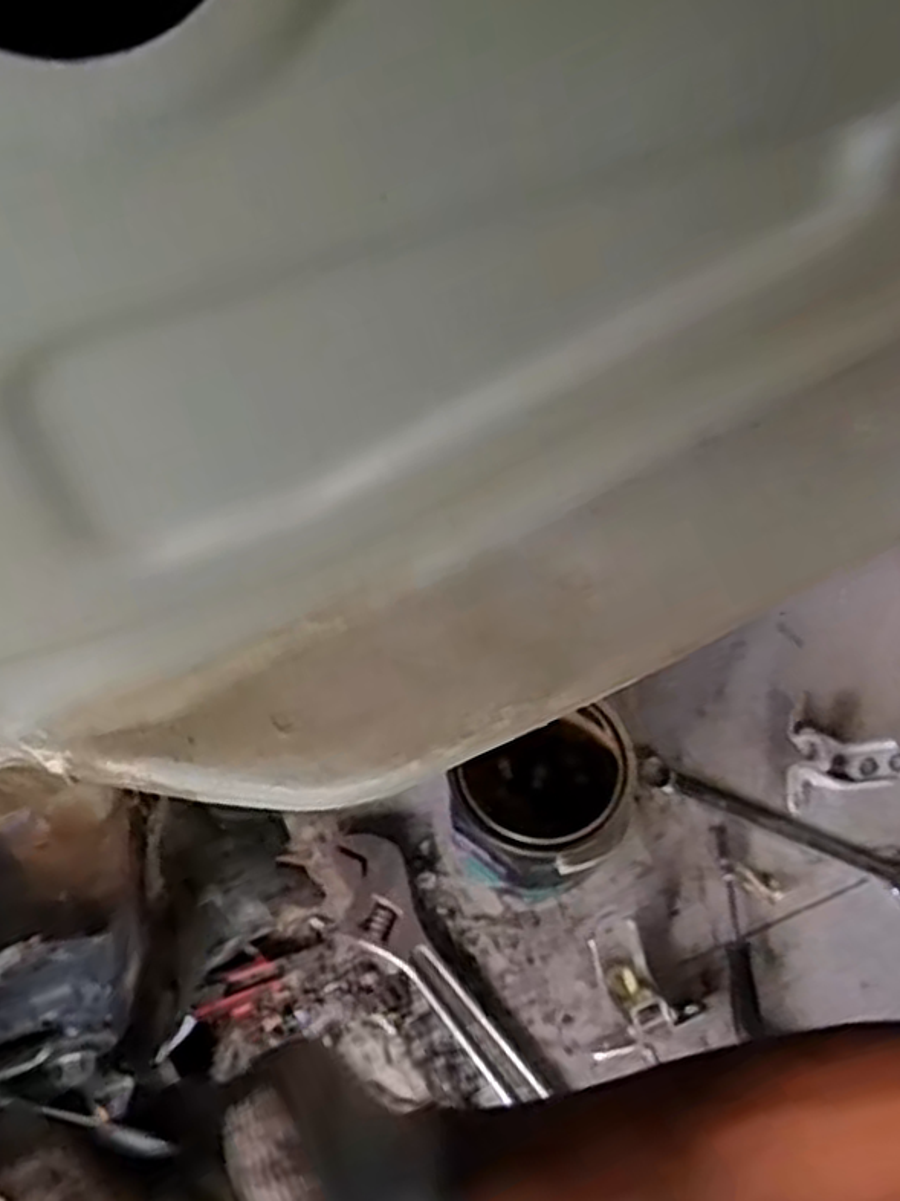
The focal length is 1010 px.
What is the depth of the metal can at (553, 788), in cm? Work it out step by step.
Edge pixels: (455, 846), (635, 763)
Real size ≈ 17.6 cm
Size in the image = √((635 - 455)² + (846 - 763)²) = 198 px
Depth = focal length × real size / size in the image = 1010 × 17.6 / 198 = 89.8 cm
